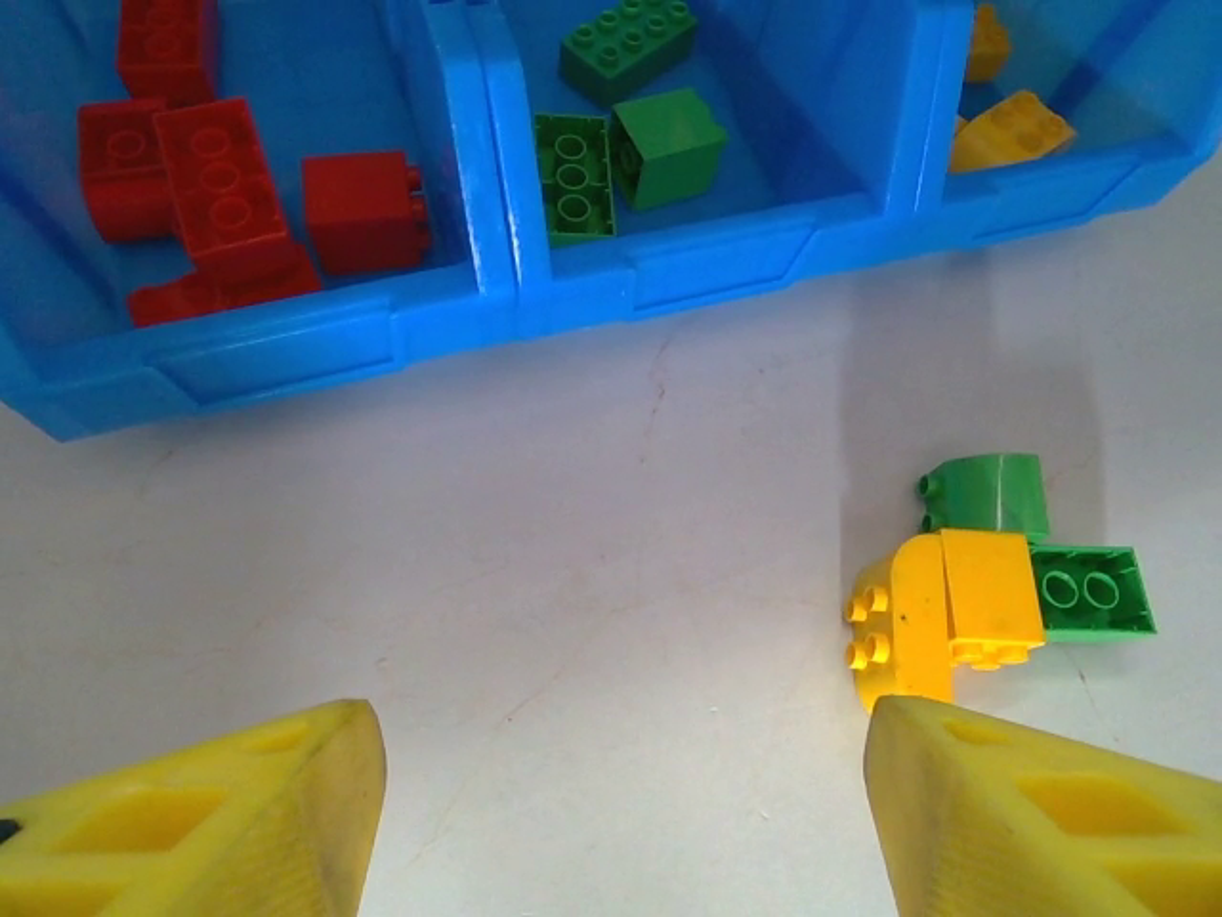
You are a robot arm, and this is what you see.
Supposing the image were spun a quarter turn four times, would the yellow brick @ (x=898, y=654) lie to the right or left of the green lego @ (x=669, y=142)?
Right

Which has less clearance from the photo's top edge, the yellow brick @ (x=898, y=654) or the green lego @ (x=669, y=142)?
The green lego

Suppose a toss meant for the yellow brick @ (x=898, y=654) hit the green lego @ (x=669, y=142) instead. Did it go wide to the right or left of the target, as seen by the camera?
Left

